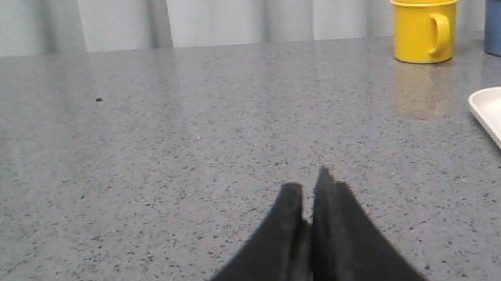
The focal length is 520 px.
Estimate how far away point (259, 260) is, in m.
0.083
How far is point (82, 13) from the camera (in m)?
0.717
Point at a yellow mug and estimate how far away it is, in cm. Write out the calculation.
Position in the image: (425, 15)
Opposite edges: (396, 27), (455, 27)
Size in the image = 455 - 396 = 59 px
Real size ≈ 6.5 cm
Depth = focal length · real size / size in the image = 520 · 6.5 / 59 = 57.3 cm
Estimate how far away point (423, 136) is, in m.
0.396
